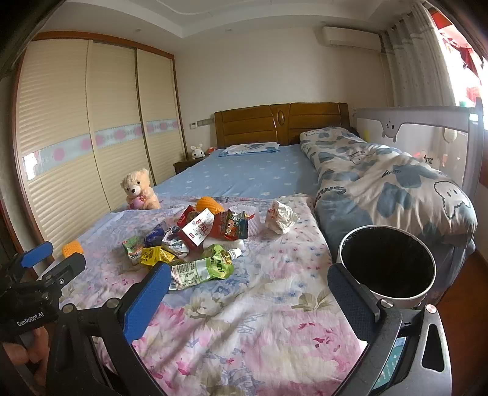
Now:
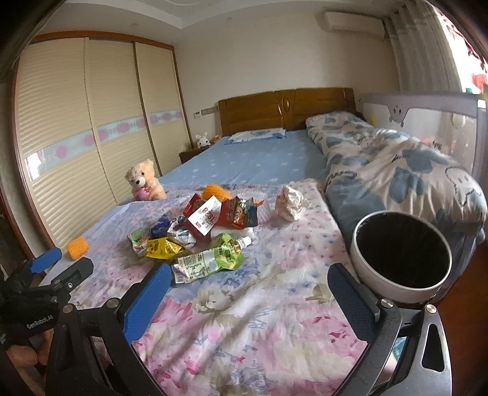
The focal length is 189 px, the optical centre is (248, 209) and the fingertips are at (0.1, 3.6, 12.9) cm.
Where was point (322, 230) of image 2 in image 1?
[310, 243]
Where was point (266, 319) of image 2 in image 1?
[254, 325]
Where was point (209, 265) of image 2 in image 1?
[201, 274]
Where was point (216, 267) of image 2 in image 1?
[208, 276]
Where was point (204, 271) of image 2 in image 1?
[196, 279]
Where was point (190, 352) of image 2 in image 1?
[182, 354]
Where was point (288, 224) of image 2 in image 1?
[277, 237]
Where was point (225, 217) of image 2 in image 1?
[217, 229]
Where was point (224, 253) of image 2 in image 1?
[215, 263]
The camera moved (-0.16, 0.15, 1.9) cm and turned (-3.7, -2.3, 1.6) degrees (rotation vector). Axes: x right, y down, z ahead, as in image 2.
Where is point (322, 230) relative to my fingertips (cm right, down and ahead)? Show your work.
Same point in image 1: (310, 243)
Lens distortion: small
Corrected for the turn = (310, 243) rotated by (3.7, 2.3, -1.6) degrees = (319, 229)
Parallax in x = 319 - 322 = -3 px, too small to triangulate
Estimated depth ≈ 33.5 cm
Right of the camera ≈ 14.0 cm
Down from the camera ≈ 4.0 cm
From the fingertips = (right, down, depth) - fingertips = (14.0, 4.0, 33.5) - (0.1, 3.6, 12.9) = (13.9, 0.4, 20.6) cm
Would closing now pinch that exact spot? no
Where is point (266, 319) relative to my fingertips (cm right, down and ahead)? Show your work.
Same point in image 1: (254, 325)
Lens distortion: too large to triangulate
Estimated depth ≈ 20.2 cm
Right of the camera ≈ 2.2 cm
Down from the camera ≈ 13.6 cm
From the fingertips = (right, down, depth) - fingertips = (2.2, 13.6, 20.2) - (0.1, 3.6, 12.9) = (2.1, 10.0, 7.3) cm
Would closing now pinch that exact spot? no
